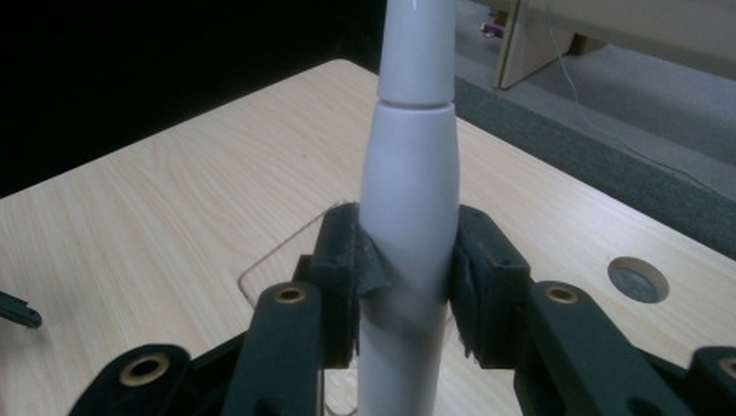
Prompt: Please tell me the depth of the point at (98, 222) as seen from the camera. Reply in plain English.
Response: The range from the camera to the point at (98, 222) is 416 millimetres.

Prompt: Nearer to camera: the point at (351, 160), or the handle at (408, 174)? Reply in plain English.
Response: Of the point at (351, 160) and the handle at (408, 174), nearest the camera position is the handle at (408, 174).

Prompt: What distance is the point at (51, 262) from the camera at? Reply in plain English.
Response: The camera is separated from the point at (51, 262) by 381 millimetres.

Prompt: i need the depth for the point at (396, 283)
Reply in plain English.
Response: The estimated depth of the point at (396, 283) from the camera is 86 millimetres.

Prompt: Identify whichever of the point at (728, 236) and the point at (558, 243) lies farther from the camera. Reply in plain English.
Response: Of the point at (728, 236) and the point at (558, 243), the one with the larger depth is the point at (728, 236).

